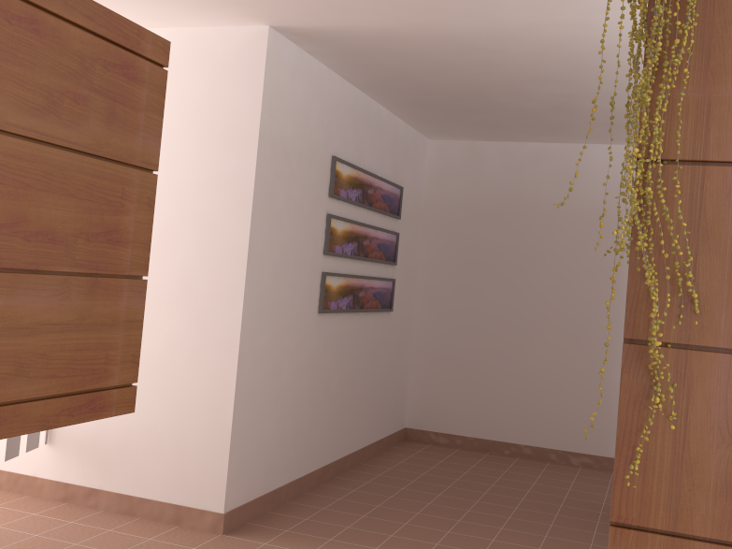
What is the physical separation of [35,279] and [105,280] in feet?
0.94

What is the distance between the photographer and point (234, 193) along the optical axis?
4113 mm

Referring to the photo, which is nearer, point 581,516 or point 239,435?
point 239,435

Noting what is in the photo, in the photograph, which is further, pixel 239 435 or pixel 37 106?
pixel 239 435

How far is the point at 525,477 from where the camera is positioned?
5.86m

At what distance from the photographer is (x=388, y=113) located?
5871 mm

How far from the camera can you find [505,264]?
262 inches

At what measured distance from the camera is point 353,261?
5.46 m

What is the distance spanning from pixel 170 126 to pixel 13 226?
2237 mm

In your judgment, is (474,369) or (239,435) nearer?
(239,435)

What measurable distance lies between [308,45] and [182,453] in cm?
220

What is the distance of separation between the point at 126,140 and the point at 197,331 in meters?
1.78

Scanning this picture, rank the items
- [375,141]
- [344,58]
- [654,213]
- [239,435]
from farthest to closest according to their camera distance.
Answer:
[375,141]
[344,58]
[239,435]
[654,213]

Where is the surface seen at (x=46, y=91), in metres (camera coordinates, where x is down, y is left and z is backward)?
(-0.48, 0.84, -2.18)

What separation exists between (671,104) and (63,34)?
5.13 ft

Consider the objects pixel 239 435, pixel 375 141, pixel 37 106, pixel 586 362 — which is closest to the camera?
pixel 37 106

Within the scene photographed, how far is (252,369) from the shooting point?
423cm

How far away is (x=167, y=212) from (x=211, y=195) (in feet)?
0.87

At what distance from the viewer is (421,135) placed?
262 inches

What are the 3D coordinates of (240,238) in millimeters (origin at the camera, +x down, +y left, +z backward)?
(-180, 617, -4091)

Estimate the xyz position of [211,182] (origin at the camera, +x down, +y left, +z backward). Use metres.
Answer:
(-0.46, 0.77, -4.16)

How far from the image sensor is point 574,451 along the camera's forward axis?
253 inches

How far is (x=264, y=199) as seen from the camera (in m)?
4.19
